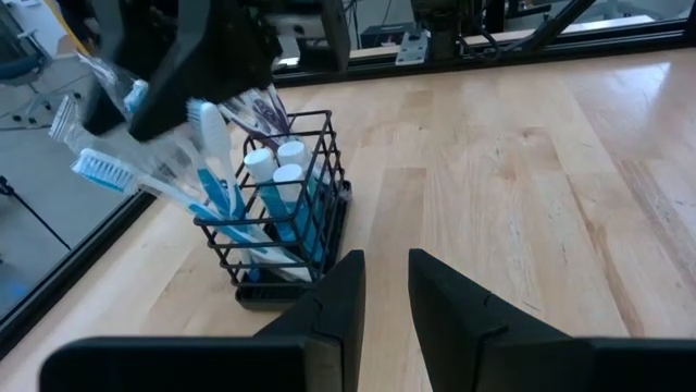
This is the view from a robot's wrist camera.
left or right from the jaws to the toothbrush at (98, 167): Left.
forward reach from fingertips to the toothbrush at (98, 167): 10 centimetres.
